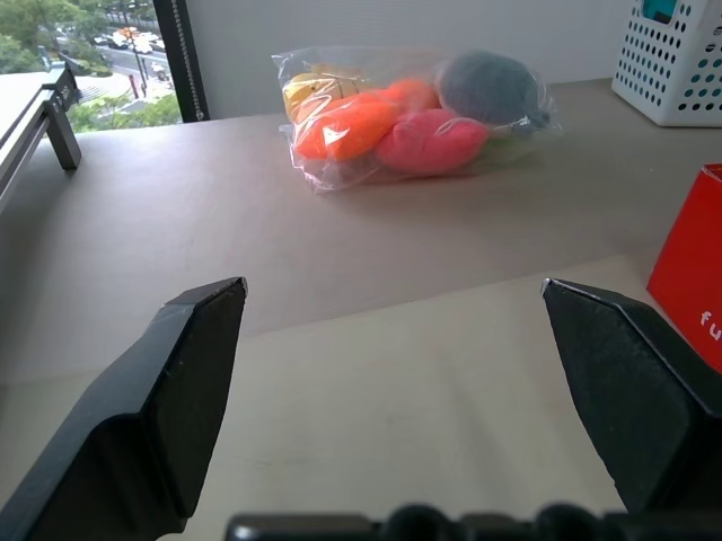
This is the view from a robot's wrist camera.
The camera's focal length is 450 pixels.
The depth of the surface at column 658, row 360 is 6.7 cm.
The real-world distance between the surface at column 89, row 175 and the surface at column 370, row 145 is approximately 24.1 cm.
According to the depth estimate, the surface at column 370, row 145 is 34.1 cm from the camera.
